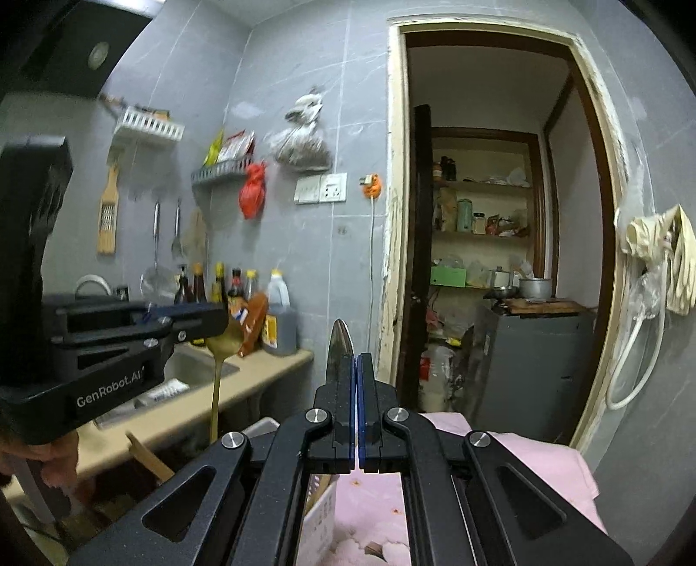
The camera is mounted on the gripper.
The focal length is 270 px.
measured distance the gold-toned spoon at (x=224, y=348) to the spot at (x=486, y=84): 2.361 m
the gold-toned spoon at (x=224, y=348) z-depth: 0.158 m
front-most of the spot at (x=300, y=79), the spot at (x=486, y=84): the spot at (x=300, y=79)
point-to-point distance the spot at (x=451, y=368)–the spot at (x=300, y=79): 1.735 m
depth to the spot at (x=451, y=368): 1.576 m
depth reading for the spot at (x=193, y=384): 0.685 m
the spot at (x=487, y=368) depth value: 0.976 m
